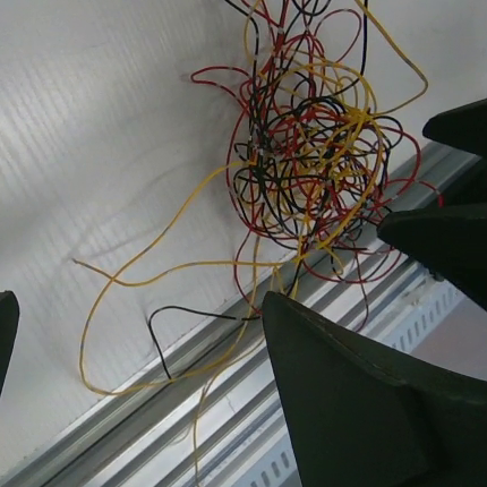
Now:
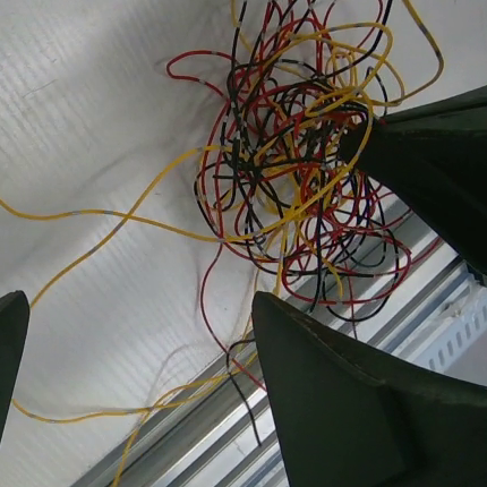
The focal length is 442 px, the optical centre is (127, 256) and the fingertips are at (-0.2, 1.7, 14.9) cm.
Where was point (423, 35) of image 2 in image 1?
[407, 65]
